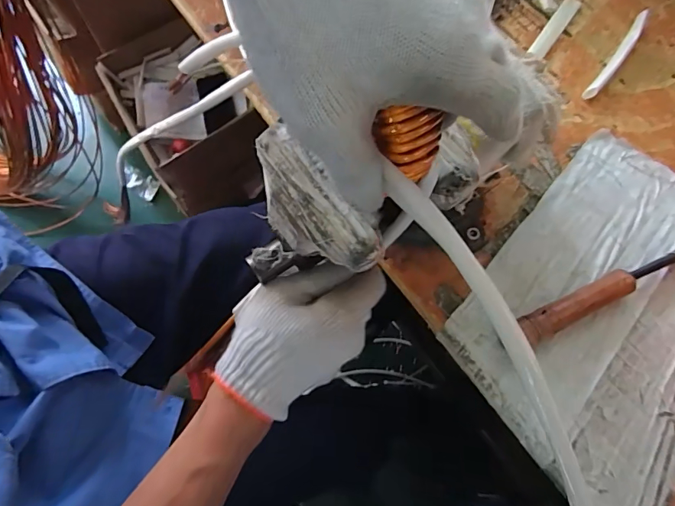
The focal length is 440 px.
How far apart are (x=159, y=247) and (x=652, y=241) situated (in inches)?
19.67

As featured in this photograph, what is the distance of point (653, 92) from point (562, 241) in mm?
228

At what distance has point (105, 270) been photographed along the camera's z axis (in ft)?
1.610

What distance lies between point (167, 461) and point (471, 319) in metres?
0.251

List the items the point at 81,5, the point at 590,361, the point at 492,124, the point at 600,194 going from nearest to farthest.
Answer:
the point at 492,124, the point at 590,361, the point at 600,194, the point at 81,5

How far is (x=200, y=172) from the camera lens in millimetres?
1000

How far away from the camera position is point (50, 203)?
118.3cm

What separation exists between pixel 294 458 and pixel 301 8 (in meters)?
1.047

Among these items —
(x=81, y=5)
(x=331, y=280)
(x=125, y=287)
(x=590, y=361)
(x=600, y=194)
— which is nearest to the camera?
(x=331, y=280)

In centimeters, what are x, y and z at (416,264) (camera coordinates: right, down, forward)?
(6.8, 1.0, 38.2)

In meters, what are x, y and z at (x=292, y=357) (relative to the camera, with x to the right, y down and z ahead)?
(-0.030, 0.069, 0.291)

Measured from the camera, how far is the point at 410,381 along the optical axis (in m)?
1.104

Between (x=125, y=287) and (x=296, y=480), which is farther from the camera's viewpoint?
(x=296, y=480)

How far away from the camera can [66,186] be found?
1239 mm

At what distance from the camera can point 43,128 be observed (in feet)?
3.411

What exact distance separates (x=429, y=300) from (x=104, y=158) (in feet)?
3.822

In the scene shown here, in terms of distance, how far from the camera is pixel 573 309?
347 mm

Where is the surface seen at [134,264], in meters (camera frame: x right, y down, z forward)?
(-0.230, 0.013, 0.493)

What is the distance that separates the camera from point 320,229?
25.8 cm

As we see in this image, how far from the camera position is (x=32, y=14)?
931mm

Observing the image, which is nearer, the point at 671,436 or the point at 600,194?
the point at 671,436

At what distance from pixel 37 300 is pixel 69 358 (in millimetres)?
74

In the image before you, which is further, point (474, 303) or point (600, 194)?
point (600, 194)
